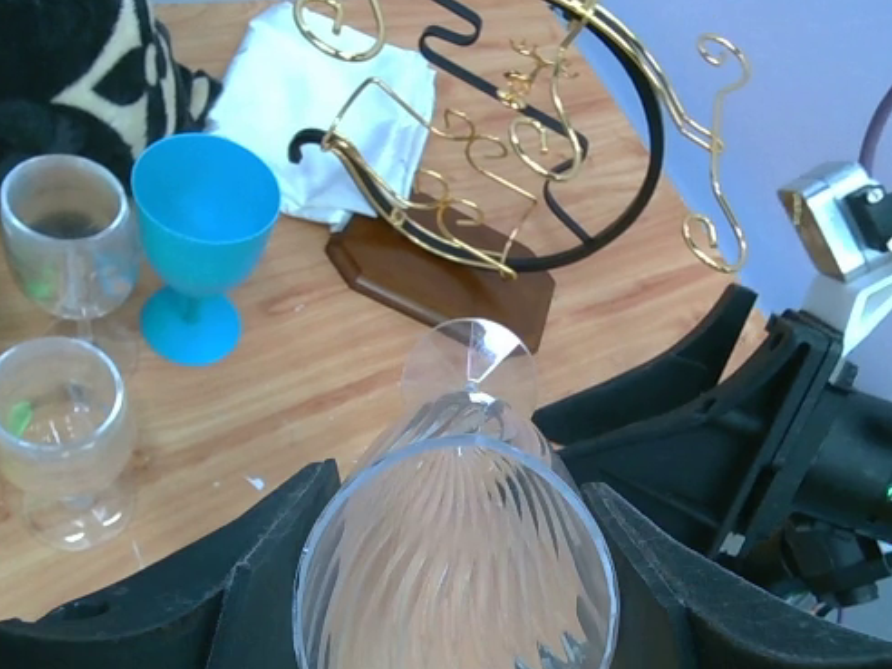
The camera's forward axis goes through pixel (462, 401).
Prompt: Using the camera axes x right, y down, z forward, what are the x, y, z coordinates of the blue cup in cm?
Response: [-16.9, -13.6, 46.7]

